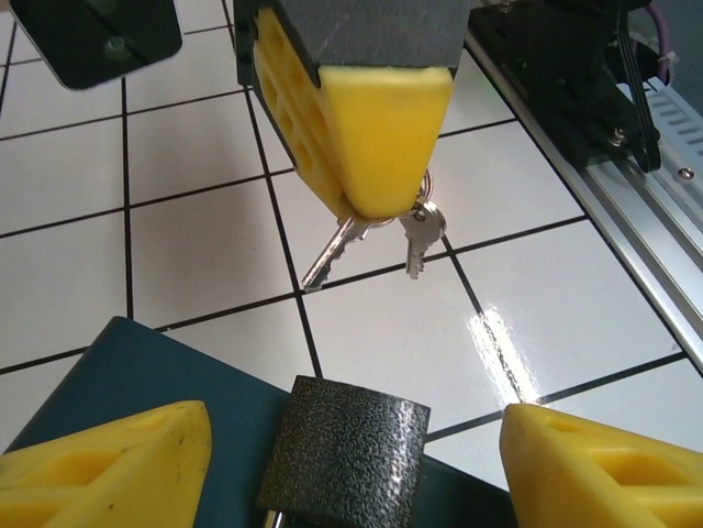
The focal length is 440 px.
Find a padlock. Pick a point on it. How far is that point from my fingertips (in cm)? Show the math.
Where the fingertips would meet: pixel (355, 424), depth ≈ 9.4 cm
Padlock: pixel (343, 451), depth ≈ 8.7 cm
Forward = object depth − fingertip depth = 8.7 − 9.4 = -0.7 cm
Right of the fingertips ≈ -0.3 cm
Down from the fingertips ≈ 0.3 cm
Distance = √(forward² + right² + down²) = √((-0.7)² + (-0.3)² + 0.3²) = 0.8 cm
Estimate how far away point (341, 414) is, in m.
0.09
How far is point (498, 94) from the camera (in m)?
0.35
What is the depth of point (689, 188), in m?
0.30
